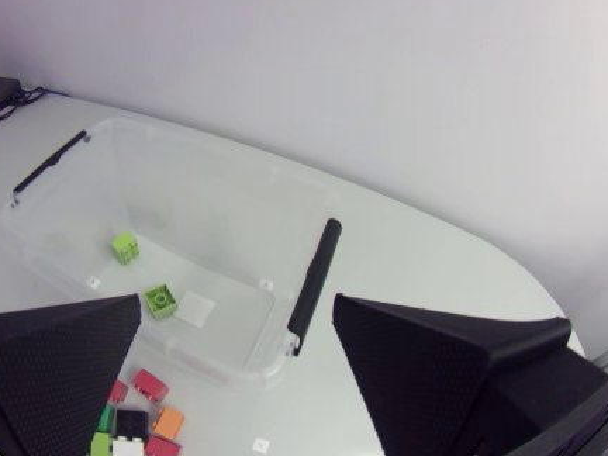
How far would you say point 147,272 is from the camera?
38.4 centimetres

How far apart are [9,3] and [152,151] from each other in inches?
32.12

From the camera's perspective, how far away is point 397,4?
1.184 feet

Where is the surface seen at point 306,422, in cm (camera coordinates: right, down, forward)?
(1.2, 21.8, 31.4)

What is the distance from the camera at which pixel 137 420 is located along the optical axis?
0.252 m

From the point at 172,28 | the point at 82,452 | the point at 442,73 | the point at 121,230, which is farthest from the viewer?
the point at 172,28

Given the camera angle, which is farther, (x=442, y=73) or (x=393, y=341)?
(x=442, y=73)

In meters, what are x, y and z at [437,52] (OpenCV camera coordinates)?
(0.210, -0.251, 0.395)

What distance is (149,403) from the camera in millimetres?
283

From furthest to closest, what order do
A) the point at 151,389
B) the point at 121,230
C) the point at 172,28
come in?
the point at 172,28 → the point at 121,230 → the point at 151,389

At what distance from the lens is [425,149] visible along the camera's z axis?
516 mm

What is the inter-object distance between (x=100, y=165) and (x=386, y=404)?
36.6cm

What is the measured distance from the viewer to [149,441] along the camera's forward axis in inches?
9.21

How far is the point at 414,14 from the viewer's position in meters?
0.364

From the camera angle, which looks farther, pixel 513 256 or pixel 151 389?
pixel 513 256

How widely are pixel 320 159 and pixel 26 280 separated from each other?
0.540 meters

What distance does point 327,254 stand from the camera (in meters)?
0.241

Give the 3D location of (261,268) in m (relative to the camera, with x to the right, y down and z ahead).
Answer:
(-0.051, 0.048, 0.379)

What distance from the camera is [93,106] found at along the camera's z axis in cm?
60.5

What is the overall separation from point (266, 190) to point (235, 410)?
0.785 ft

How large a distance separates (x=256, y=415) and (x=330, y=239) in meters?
0.216

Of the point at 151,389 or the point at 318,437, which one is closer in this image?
the point at 151,389

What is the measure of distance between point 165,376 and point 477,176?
0.572 metres
